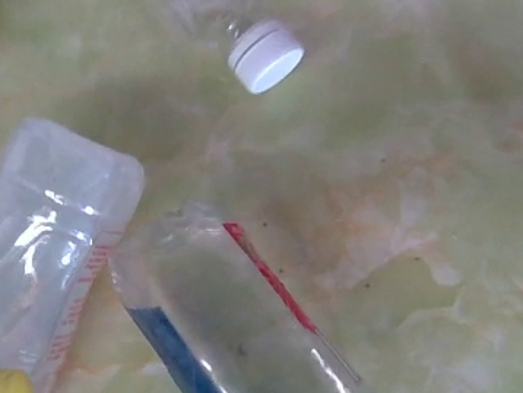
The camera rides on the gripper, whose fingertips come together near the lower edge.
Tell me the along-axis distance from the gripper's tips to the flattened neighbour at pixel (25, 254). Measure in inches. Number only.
4.2
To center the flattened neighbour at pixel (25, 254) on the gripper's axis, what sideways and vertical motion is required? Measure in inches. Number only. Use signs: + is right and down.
(-4.1, 1.7)
